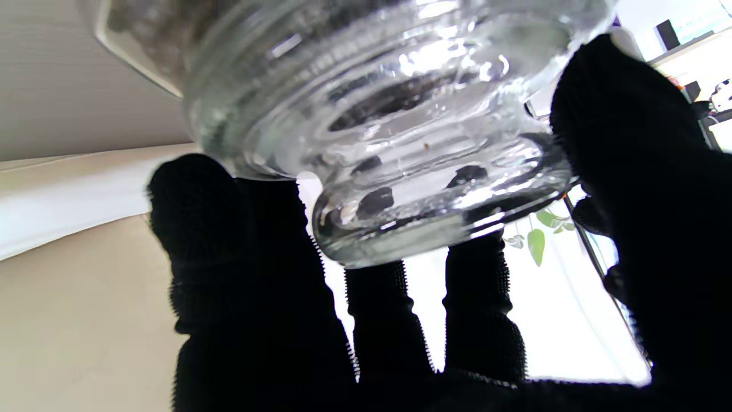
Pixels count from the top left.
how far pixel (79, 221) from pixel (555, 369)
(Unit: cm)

Roughly 74.5 centimeters in a straight line.

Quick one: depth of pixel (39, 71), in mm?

It's about 192 millimeters away.

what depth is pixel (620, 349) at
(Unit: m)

Depth: 0.731 meters.

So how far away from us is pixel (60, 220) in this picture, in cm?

About 27.3 centimeters from the camera.

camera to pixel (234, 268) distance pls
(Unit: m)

About 0.072 meters from the camera.

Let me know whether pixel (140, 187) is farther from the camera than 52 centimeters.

no

